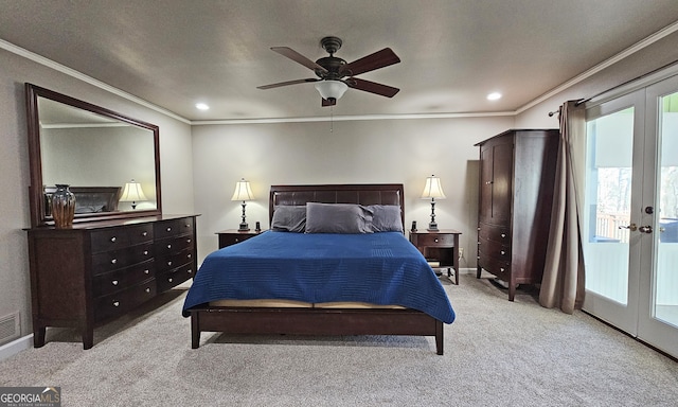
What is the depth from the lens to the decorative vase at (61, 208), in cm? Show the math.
Edge pixels: (64, 184), (61, 228)
True size across the view ~ 37.7 cm
Size in pixels = sqrt((64 - 61)**2 + (228 - 184)**2) = 44 px
Focal length ~ 300 px
Distance = focal length * true size / size in pixels = 300 * 37.7 / 44 = 257.0 cm
